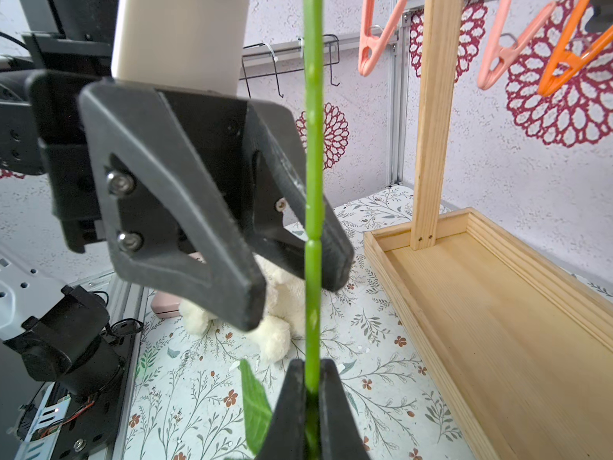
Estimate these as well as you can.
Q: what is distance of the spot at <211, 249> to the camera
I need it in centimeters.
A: Roughly 8 cm from the viewpoint.
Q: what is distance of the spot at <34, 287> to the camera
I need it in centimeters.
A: Roughly 31 cm from the viewpoint.
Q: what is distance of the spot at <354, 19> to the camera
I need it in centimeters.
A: Roughly 61 cm from the viewpoint.
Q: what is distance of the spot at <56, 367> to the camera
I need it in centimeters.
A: Roughly 32 cm from the viewpoint.
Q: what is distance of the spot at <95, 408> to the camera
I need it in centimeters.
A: Roughly 37 cm from the viewpoint.
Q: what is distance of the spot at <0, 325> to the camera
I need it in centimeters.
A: Roughly 29 cm from the viewpoint.
